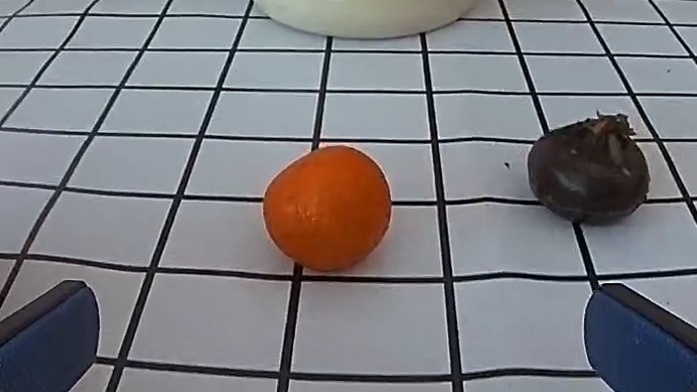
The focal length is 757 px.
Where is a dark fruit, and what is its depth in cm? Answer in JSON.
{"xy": [588, 168], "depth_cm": 24.6}
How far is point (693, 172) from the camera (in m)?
0.280
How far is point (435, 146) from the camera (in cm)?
30.2
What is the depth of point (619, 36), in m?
0.389
